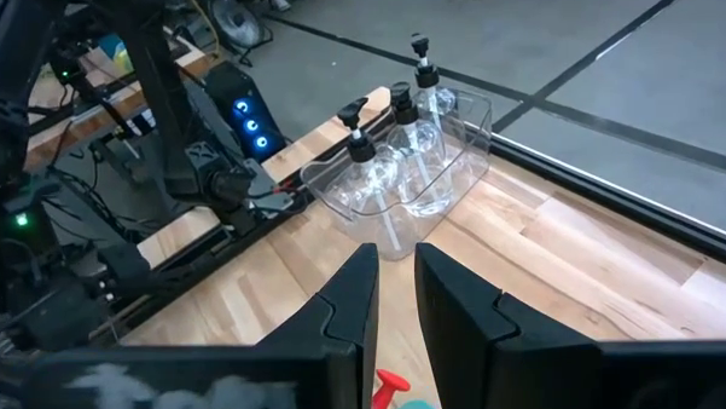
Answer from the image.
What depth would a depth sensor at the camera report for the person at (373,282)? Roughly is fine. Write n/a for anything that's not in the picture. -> n/a
